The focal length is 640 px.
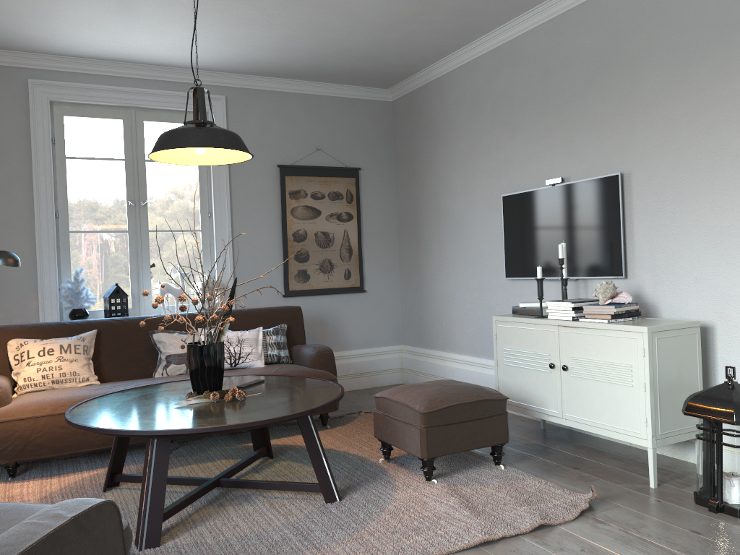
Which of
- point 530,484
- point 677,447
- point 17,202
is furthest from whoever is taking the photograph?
point 17,202

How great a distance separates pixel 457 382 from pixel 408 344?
7.97ft

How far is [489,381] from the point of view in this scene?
483 centimetres

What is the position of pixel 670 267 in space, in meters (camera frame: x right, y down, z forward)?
(1.62, -0.03, 3.45)

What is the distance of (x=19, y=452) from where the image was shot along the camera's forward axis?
11.2 feet

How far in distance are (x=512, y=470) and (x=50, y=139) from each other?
3.93 m

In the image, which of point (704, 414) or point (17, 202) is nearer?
point (704, 414)

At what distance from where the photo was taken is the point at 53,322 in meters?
4.21

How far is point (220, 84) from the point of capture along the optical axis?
17.3 ft

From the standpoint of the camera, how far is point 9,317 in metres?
4.58

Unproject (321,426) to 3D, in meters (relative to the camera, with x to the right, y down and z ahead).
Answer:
(-0.33, 1.06, 4.43)

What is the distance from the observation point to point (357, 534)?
2.60 metres

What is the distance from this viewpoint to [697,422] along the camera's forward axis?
3.13m

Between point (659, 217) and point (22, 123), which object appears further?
point (22, 123)

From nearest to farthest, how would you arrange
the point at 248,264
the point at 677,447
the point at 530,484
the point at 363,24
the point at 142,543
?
the point at 142,543 → the point at 530,484 → the point at 677,447 → the point at 363,24 → the point at 248,264

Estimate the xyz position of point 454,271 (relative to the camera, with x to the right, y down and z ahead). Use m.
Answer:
(0.69, -0.02, 5.24)

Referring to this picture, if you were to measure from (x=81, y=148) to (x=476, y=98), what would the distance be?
302 cm

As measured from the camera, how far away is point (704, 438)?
275cm

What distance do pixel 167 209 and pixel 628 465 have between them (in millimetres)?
3783

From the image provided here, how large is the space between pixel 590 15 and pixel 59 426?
3.87 m

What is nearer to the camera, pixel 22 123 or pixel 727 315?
pixel 727 315

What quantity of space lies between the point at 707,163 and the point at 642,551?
1.94 metres

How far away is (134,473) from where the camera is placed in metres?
3.54
